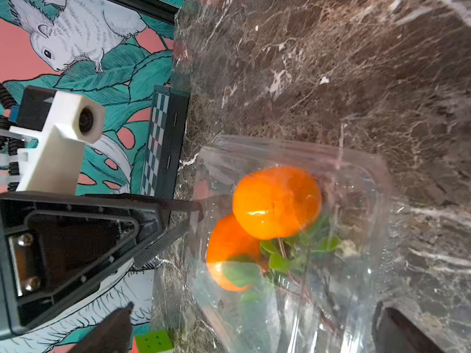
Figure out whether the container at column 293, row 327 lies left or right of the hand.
Right.
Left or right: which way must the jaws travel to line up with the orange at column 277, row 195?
Right.
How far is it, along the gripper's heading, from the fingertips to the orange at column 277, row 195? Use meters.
0.085 meters.
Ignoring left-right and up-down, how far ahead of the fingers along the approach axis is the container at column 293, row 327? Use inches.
3.1 inches.
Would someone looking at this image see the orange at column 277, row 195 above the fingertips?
Yes.
